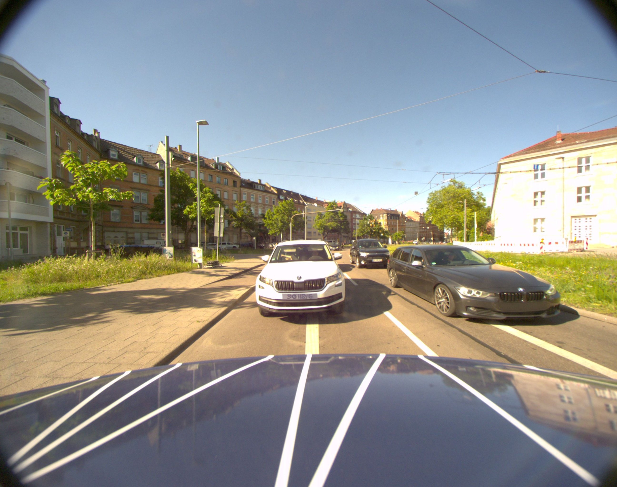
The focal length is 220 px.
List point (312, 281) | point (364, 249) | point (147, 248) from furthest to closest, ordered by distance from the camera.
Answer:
point (147, 248) > point (364, 249) > point (312, 281)

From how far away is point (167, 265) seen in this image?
10.6 meters

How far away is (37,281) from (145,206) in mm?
39257

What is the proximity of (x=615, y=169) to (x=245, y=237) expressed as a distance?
2433 inches

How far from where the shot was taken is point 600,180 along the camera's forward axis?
992 inches

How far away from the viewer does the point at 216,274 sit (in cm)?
1114

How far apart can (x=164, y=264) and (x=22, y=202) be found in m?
26.6

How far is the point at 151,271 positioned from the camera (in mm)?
10175

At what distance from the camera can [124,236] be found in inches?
1496

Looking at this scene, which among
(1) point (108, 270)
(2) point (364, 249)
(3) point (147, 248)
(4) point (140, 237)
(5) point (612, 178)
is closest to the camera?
(1) point (108, 270)

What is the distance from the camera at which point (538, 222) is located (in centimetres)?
2856

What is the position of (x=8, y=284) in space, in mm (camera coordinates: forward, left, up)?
(7873, 10951, -1396)

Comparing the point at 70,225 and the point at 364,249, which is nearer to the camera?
the point at 364,249

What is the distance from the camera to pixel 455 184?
190 feet

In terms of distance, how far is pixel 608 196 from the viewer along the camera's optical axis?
24880 millimetres

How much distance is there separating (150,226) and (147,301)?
43432 millimetres

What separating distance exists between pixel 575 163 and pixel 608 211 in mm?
6520

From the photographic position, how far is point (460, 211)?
55.5 m

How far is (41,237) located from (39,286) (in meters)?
25.4

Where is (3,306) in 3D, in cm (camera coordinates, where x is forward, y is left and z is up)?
(528, 747, -147)

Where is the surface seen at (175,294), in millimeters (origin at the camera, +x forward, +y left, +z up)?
(6959, 4301, -1578)

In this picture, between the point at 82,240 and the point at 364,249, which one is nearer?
the point at 364,249

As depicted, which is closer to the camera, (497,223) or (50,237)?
(50,237)
